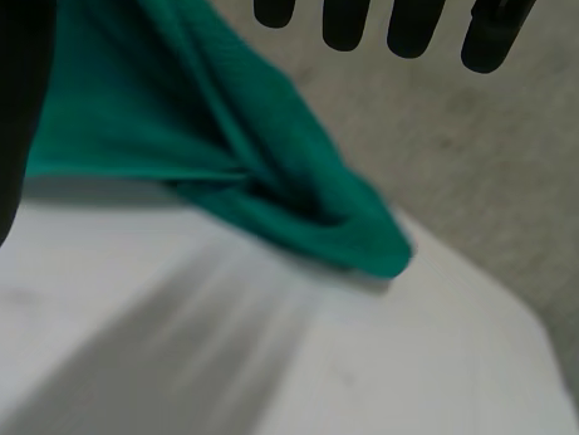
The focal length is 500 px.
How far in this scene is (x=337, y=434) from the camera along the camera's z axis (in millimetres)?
286

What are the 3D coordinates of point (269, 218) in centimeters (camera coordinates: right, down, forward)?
(-1.7, 0.1, 40.4)

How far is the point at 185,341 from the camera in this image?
0.900 feet

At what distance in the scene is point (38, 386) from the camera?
20.6cm

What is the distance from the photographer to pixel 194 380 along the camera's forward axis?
25.7 centimetres

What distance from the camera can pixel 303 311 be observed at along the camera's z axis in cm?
36.3

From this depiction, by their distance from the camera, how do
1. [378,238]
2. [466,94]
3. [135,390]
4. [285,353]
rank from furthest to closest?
[466,94] → [378,238] → [285,353] → [135,390]

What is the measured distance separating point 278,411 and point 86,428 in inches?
4.27

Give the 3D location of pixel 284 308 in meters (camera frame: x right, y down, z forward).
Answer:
(-0.004, 0.065, 0.351)

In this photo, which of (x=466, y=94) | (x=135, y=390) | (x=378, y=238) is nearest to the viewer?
(x=135, y=390)

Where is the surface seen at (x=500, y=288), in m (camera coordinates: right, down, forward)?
(0.278, 0.094, 0.672)

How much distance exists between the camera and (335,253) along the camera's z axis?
42.3 centimetres

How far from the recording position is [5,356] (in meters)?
0.207

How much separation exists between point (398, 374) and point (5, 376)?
0.874 ft

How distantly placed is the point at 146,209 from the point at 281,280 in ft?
0.374

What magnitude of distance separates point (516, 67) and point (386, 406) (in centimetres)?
44.5

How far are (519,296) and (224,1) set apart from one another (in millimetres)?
557

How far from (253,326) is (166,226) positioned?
0.310 ft

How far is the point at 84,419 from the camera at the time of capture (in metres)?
0.207

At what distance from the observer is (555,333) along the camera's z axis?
68.5 cm

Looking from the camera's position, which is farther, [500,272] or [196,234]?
[500,272]

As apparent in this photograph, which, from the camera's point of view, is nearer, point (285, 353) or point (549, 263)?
point (285, 353)

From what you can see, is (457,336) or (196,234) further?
(457,336)
